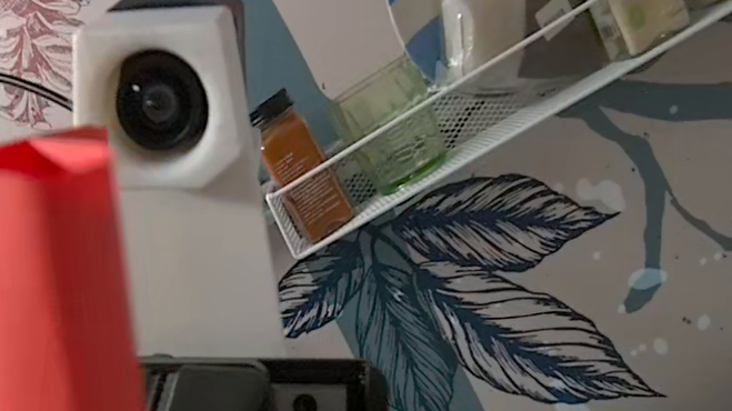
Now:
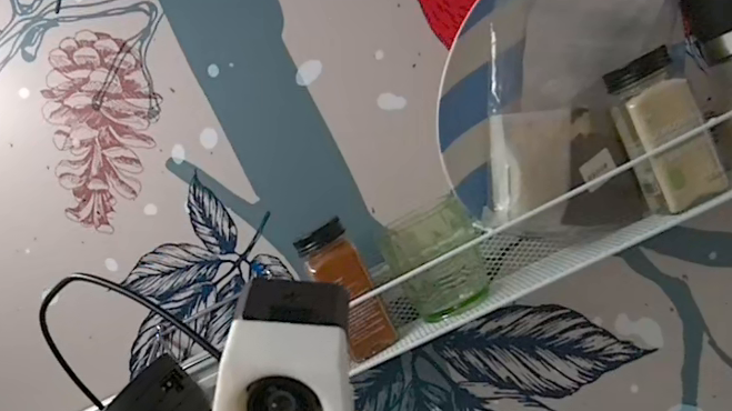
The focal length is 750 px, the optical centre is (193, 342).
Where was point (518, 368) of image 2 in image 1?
[479, 243]
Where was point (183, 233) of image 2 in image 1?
hidden
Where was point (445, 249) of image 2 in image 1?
[398, 113]
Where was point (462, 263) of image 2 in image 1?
[418, 130]
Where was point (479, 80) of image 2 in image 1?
out of view
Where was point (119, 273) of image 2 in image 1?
hidden
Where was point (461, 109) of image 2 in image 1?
out of view
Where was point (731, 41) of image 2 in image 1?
out of view
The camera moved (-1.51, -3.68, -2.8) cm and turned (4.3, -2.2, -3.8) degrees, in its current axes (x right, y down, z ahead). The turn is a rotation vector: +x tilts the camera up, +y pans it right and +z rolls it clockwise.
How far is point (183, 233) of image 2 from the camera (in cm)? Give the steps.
Same point in image 1: hidden, so can't triangulate
Depth by eye ≈ 71.3 cm
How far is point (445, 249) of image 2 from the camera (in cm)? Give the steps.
Same point in image 1: (398, 113)
Lens distortion: small, but non-square pixels can throw off triangulation
Depth by eye ≈ 57.0 cm
